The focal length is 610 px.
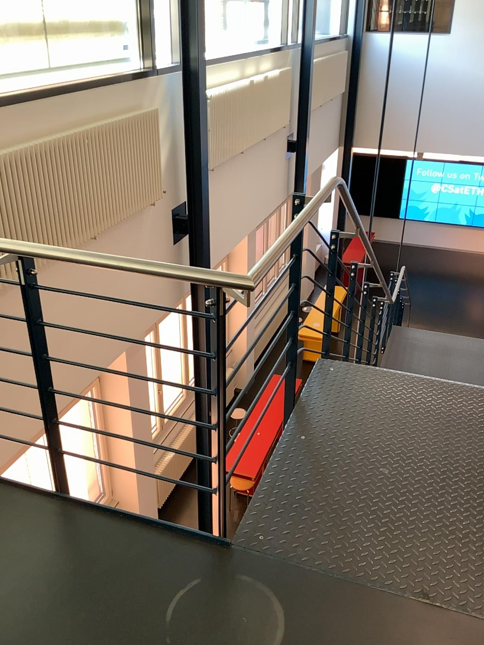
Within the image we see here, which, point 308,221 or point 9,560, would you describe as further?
point 308,221

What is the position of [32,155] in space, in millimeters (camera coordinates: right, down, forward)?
(-1229, -979, 3560)

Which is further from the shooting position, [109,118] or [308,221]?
[109,118]

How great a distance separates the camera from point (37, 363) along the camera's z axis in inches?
84.3

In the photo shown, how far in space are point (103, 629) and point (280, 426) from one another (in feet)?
3.55

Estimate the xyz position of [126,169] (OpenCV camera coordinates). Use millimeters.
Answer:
(-896, -1185, 4698)

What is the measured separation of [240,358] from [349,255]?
212 centimetres

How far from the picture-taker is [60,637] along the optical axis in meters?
1.75

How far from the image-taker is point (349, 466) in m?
2.39

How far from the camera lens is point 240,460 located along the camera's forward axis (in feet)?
7.13

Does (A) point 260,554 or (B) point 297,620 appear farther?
(A) point 260,554

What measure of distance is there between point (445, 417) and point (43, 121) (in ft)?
9.56

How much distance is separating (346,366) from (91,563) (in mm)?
1532

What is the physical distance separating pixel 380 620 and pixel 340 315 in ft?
9.60

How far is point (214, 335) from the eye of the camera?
5.93 ft

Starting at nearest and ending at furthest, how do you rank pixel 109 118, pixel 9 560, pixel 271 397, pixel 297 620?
1. pixel 297 620
2. pixel 9 560
3. pixel 271 397
4. pixel 109 118

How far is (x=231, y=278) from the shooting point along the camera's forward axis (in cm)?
161

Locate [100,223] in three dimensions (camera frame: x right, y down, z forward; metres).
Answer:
(-1.03, -0.72, 4.42)

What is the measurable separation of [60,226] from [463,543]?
3.01 metres

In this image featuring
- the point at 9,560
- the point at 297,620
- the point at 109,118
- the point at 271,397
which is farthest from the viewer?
the point at 109,118

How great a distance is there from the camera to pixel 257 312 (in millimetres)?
2149

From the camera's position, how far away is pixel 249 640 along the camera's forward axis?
5.69ft

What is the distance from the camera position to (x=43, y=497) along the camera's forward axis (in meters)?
2.24
